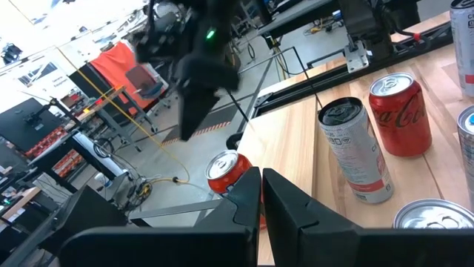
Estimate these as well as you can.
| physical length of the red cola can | 13.0 centimetres. |
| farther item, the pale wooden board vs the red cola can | The pale wooden board. |
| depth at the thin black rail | 72.2 centimetres. |
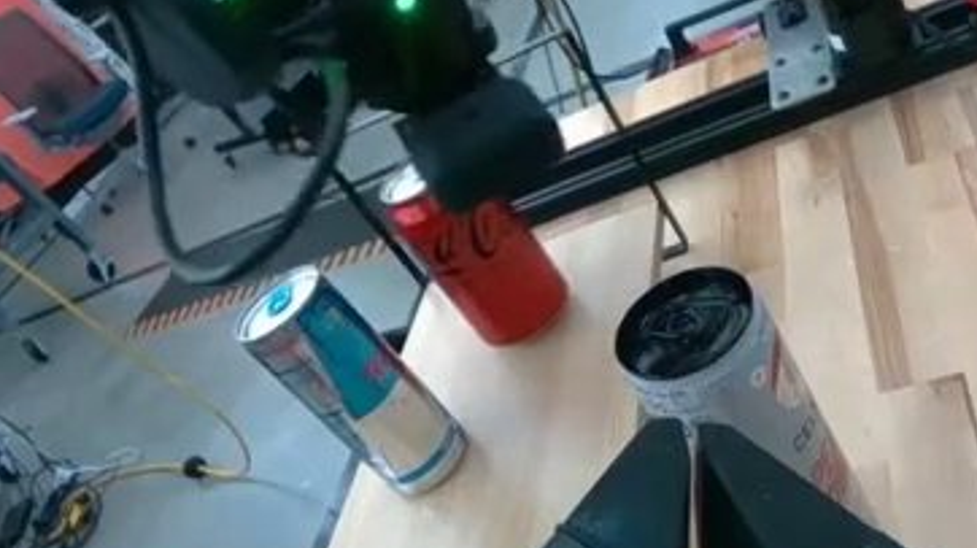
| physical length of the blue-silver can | 14.2 centimetres. |
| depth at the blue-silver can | 45.0 centimetres. |
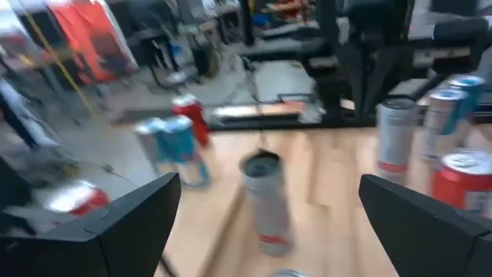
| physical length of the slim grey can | 16.4 centimetres. |
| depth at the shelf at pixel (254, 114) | 81.5 centimetres. |
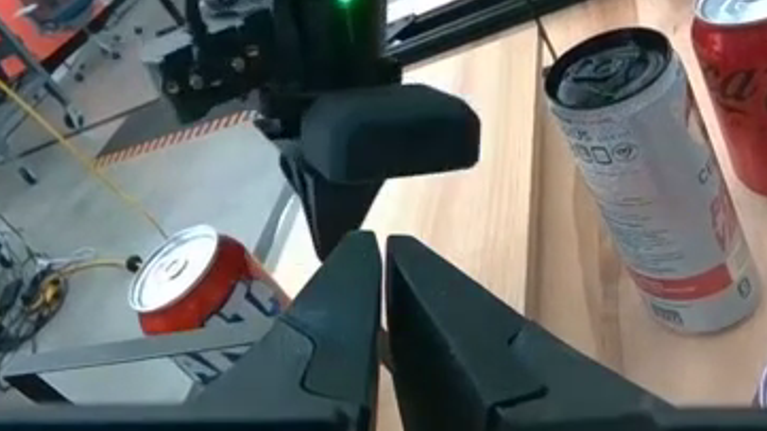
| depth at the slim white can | 29.8 centimetres. |
